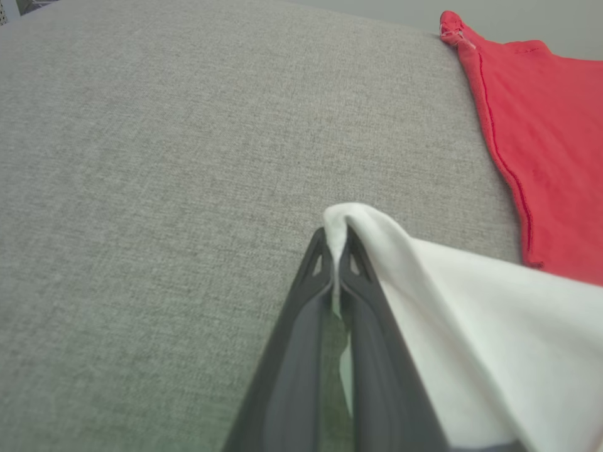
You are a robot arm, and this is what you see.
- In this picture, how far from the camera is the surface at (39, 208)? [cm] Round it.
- 12 cm
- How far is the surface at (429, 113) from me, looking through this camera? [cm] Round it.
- 17 cm
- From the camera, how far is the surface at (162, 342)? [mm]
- 100 mm
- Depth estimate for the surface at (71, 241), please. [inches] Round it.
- 5 in
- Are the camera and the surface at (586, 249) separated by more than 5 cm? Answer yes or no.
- yes
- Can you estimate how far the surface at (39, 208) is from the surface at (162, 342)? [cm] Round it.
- 8 cm
